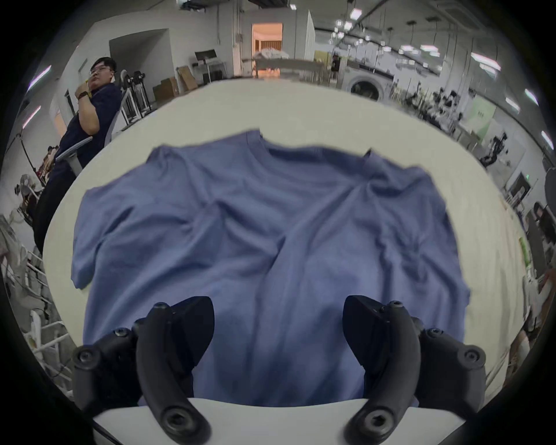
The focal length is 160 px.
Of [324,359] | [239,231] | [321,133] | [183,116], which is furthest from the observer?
[183,116]

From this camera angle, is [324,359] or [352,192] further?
[352,192]

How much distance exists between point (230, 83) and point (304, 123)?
69.2 centimetres

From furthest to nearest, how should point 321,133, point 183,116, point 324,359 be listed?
1. point 183,116
2. point 321,133
3. point 324,359

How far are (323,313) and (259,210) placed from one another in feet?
0.347

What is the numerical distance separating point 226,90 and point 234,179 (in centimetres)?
63.1

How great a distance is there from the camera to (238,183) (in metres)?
0.174

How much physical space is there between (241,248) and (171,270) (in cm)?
6.9

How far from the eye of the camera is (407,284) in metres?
0.122

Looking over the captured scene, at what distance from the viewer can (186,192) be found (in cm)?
17.3

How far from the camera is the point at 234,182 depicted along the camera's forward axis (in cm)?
17.7

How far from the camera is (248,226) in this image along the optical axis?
15.3 centimetres

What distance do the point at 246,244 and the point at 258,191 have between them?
0.056 metres

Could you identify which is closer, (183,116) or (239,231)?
(239,231)

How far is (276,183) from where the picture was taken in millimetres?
173

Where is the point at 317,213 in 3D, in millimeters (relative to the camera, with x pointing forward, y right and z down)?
(158, 38, -10)

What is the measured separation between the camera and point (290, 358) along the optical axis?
0.303 feet

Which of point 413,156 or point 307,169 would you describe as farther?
point 413,156

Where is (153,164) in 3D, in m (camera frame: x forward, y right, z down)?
(0.206, -0.203, -0.095)

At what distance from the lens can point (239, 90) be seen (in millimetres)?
513

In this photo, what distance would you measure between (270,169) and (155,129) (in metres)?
0.377

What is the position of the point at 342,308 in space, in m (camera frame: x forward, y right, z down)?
(0.114, 0.051, 0.069)

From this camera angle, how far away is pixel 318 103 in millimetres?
424
